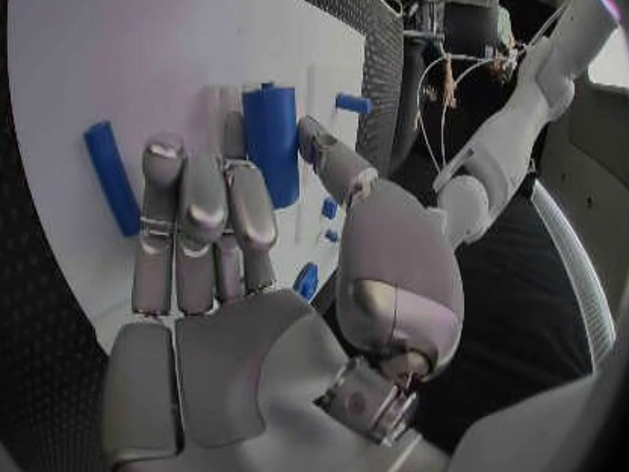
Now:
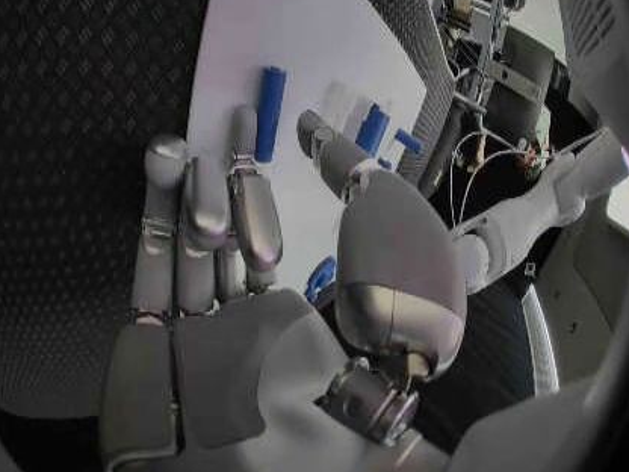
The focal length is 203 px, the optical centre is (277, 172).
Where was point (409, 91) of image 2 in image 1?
[345, 51]
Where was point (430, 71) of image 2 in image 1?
[366, 20]
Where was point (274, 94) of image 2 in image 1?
[112, 157]
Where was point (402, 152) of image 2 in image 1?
[357, 119]
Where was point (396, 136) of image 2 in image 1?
[337, 104]
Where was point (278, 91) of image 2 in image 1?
[115, 150]
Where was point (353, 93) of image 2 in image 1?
[249, 88]
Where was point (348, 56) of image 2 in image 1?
[222, 50]
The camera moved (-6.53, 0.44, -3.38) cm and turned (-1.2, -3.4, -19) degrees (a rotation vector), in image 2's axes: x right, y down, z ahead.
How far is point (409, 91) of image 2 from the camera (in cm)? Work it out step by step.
In image 1: (345, 51)
Lens distortion: too large to triangulate
Depth by eye ≈ 25.3 cm
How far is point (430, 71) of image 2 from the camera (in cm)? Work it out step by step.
In image 1: (366, 20)
Lens distortion: too large to triangulate
Depth by eye ≈ 29.6 cm
